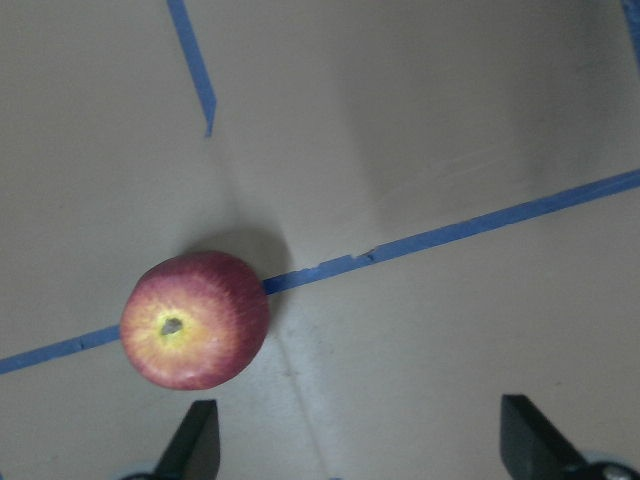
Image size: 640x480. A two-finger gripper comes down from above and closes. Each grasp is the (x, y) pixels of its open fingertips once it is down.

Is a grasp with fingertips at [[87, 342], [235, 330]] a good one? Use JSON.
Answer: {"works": false, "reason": "finger_hits_object"}

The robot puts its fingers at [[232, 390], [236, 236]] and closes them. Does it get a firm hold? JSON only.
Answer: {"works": true}

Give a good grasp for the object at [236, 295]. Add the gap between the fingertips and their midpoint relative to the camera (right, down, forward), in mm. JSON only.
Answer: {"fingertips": [[149, 252], [258, 370]], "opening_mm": 90, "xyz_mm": [-68, 42, 259]}

